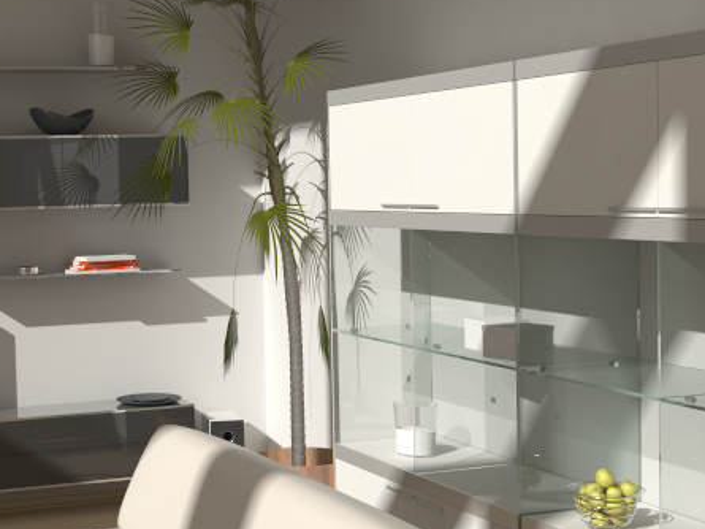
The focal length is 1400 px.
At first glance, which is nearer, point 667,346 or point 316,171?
point 667,346

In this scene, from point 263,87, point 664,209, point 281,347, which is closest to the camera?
point 664,209

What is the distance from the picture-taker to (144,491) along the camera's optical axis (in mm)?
3326

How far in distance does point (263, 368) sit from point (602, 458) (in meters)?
2.84

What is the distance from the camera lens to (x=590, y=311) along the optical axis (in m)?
4.04

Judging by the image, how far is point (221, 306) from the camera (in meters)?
6.58

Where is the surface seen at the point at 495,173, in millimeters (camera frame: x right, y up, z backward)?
(397, 256, -4015)

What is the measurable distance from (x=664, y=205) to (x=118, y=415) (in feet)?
10.9

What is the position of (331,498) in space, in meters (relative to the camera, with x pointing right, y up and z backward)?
(-0.04, -0.44, -2.65)

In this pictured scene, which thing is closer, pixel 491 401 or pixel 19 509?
pixel 491 401

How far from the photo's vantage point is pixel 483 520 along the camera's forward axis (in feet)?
13.6

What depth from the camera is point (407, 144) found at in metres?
4.47

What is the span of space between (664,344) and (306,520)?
1.17 meters

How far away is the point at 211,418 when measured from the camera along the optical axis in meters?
6.34

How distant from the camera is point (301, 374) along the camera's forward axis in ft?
18.8

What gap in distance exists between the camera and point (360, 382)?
5095 millimetres

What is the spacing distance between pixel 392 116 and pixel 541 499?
1323 millimetres

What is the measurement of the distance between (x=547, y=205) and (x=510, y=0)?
110cm

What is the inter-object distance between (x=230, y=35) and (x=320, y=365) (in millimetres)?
1621

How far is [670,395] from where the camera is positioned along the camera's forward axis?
342 cm

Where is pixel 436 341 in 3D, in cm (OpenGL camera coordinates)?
(26, -24, -453)

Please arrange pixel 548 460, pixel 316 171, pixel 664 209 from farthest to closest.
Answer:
1. pixel 316 171
2. pixel 548 460
3. pixel 664 209

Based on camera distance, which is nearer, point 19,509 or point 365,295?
point 365,295
